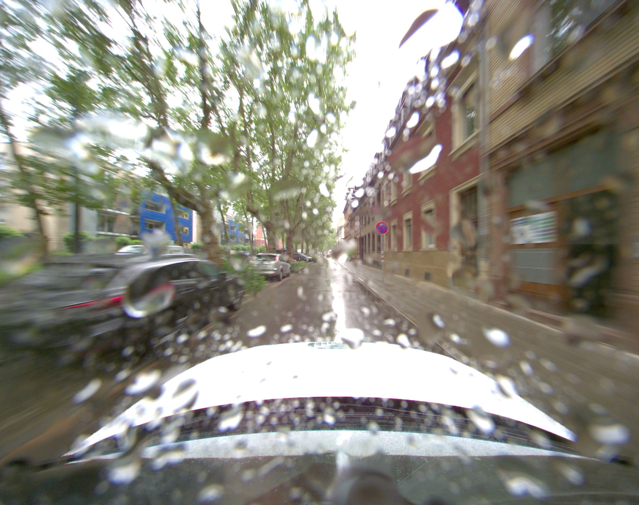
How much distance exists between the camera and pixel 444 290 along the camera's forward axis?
828 cm

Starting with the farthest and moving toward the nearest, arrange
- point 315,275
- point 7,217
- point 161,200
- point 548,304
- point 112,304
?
point 161,200
point 7,217
point 315,275
point 548,304
point 112,304

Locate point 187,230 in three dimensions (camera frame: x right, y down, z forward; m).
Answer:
(-25.34, -3.78, 44.44)

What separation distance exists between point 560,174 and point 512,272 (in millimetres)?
2300

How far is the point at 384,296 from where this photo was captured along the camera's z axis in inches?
317

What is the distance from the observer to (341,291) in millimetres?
9184

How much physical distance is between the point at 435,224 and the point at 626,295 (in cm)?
640

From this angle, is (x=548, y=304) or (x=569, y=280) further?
(x=569, y=280)

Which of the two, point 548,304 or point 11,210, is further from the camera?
point 11,210

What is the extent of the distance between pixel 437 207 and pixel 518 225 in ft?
13.0

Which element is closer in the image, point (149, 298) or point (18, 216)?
point (149, 298)

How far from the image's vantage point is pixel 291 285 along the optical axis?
11.0 meters

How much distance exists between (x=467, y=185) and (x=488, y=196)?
1.25 m

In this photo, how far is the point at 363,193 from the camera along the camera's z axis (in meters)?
10.9

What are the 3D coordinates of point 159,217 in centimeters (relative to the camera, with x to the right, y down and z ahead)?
(-2538, -514, 3683)

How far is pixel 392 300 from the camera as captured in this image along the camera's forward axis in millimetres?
7267

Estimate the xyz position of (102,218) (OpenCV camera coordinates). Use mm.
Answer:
(-29567, -4353, 31896)

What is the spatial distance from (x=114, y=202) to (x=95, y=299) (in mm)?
13829

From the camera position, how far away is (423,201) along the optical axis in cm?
1081

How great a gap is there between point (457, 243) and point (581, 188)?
4037 mm

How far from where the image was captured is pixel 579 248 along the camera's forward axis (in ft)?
19.8

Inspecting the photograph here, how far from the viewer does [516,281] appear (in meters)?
5.63

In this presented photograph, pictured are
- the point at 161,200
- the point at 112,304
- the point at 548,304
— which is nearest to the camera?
the point at 112,304
